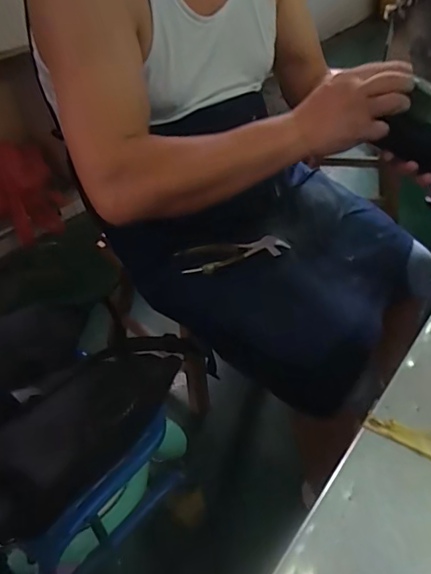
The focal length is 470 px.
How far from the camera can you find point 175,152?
0.529 metres

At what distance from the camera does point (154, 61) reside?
600 millimetres

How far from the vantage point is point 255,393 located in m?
1.208

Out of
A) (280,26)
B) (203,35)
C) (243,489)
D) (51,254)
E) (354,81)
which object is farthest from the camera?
(51,254)

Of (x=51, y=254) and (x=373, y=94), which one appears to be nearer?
(x=373, y=94)

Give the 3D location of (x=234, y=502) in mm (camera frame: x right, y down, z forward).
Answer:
(46, 495, 1061)

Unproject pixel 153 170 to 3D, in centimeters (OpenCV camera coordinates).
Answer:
(-6.7, -12.8, 51.8)

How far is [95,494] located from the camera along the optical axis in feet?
1.804

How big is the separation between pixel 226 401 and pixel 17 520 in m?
0.786

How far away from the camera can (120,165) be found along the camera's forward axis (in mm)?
511

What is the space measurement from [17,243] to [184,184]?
1440mm

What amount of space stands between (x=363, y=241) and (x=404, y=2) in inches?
74.70

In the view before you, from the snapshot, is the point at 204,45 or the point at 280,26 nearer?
the point at 204,45

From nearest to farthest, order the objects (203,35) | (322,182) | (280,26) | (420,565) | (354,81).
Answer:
(420,565) → (354,81) → (203,35) → (280,26) → (322,182)

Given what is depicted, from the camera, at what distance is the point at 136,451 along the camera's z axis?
0.582m

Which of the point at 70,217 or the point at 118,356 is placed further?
the point at 70,217

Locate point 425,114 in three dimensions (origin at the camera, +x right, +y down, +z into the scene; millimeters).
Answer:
(244, -201, 527)

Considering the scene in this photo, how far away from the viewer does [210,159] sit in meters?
0.536

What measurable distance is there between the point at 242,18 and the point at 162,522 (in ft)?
3.249

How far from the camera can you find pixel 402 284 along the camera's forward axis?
0.810 meters

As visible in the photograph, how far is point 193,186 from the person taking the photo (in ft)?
1.753

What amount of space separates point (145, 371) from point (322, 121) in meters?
0.400

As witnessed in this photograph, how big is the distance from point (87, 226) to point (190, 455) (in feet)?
3.571
